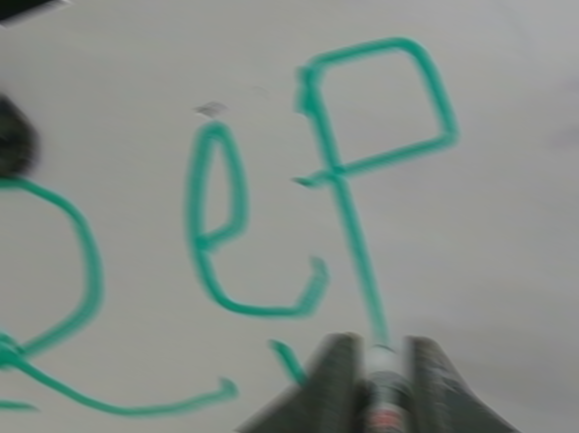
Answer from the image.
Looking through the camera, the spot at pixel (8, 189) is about 16.9 centimeters away.
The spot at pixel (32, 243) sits 17.2 centimeters from the camera.
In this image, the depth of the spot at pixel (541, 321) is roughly 16.7 centimeters.
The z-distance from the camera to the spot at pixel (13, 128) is 16.0 centimeters.
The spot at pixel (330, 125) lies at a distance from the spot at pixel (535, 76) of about 4.8 centimeters.
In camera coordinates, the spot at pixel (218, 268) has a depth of 17.0 centimeters.
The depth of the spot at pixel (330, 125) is 15.8 centimeters.
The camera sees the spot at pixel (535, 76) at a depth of 15.1 centimeters.
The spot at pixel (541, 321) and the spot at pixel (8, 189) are 13.2 centimeters apart.
